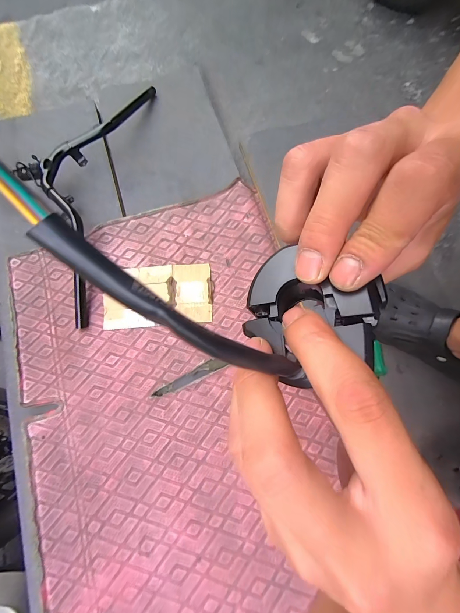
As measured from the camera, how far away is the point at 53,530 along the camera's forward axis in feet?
1.510

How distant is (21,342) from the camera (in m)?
0.541

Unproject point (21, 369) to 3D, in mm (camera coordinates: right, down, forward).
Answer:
(-413, 125, 523)

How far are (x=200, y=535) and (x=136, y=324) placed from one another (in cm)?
39.5

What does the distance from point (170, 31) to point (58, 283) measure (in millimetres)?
804

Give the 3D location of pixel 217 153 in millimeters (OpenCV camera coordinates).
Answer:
(-32, -390, 678)

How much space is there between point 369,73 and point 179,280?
0.806 m

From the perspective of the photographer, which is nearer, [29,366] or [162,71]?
[29,366]

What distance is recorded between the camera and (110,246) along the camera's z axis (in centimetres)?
60.4

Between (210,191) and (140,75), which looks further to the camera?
(140,75)

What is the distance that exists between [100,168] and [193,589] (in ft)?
2.855

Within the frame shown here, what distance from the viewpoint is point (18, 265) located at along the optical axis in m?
0.585

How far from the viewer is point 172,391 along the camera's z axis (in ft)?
1.680

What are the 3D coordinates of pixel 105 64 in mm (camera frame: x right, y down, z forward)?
(-353, -686, 750)

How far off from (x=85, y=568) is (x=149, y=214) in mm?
683

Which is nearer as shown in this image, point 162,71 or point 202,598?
point 202,598

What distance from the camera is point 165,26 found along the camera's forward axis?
0.779 m

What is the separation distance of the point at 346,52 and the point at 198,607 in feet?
4.376

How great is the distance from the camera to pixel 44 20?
78.4 cm

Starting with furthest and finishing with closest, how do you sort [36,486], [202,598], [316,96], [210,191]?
[316,96], [210,191], [36,486], [202,598]

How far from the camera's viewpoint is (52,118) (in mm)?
684

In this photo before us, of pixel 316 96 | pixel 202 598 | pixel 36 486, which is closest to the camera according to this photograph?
pixel 202 598

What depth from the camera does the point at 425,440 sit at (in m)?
0.482
